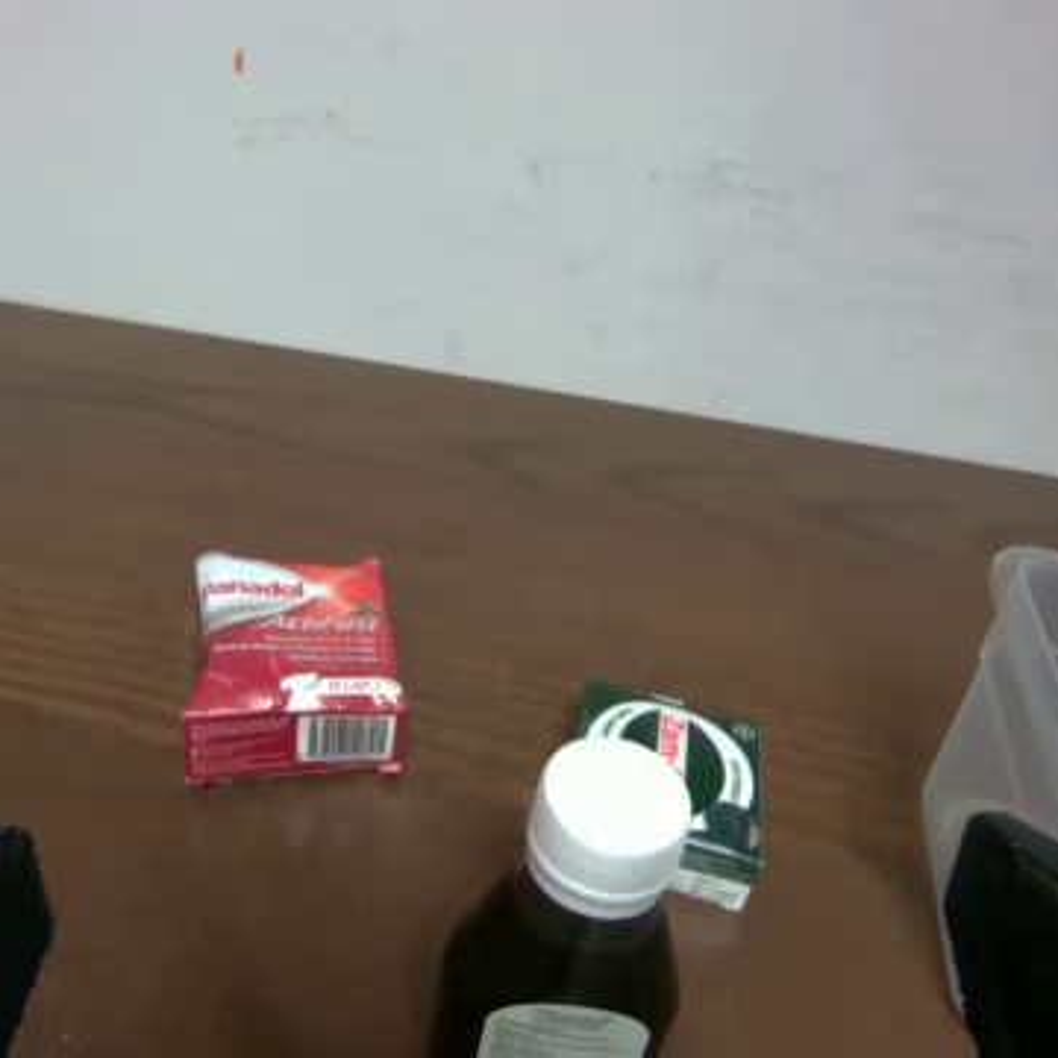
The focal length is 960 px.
As the frame is displayed, does the bottle seen at 562,959 sit down or up from the green Zam-Buk box seen at 712,747? Down.
Where the bottle seen at 562,959 currently is, that's where the white cap seen at 606,827 should go; what's the move in the camera's left/right, up/down and forward/back directions? (Unit: cm) A rough figure will do. Left: 1 cm, then down: 3 cm, then forward: 1 cm.
Is the green Zam-Buk box seen at 712,747 at a smaller or larger distance from the camera than the white cap seen at 606,827? Say closer or farther. Farther.
Does the white cap seen at 606,827 measure under 6 cm across? Yes.
Does the green Zam-Buk box seen at 712,747 need moving right or left to be centred horizontally in the frame? Left.
